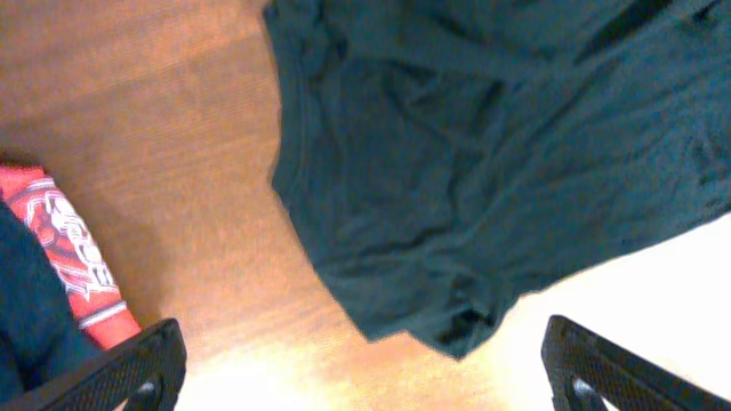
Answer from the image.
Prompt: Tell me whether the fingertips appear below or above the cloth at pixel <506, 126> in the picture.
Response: below

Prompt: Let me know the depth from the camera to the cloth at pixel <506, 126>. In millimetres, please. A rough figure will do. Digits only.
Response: 330

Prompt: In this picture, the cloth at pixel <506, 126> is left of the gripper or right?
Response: right

